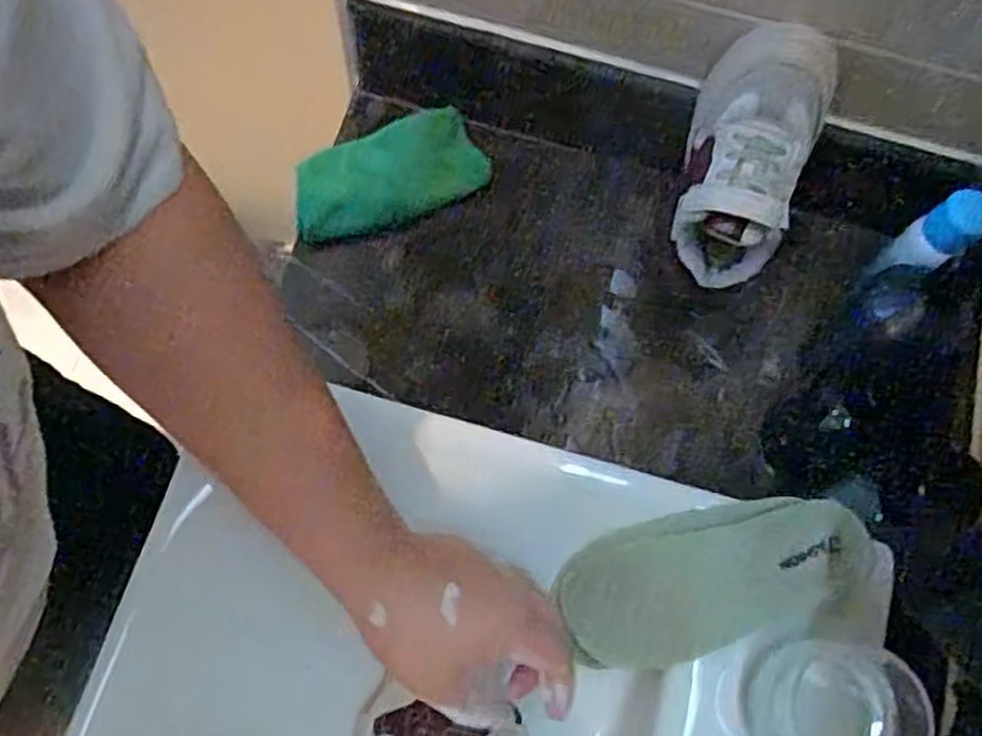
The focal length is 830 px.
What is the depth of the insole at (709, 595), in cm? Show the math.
Opposite edges: (562, 621), (868, 535)
Physical size across the line of sight: about 19.1 cm
Size in the image = sqrt((868 - 562)^2 + (621 - 535)^2) = 318 px
Depth = focal length * physical size / size in the image = 830 * 19.1 / 318 = 49.9 cm
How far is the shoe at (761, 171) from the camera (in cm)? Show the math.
Opposite edges: (791, 23), (698, 286)
Physical size across the line of sight: about 20.0 cm
Size in the image = sqrt((791 - 698)^2 + (286 - 23)^2) = 279 px
Depth = focal length * physical size / size in the image = 830 * 20.0 / 279 = 59.5 cm
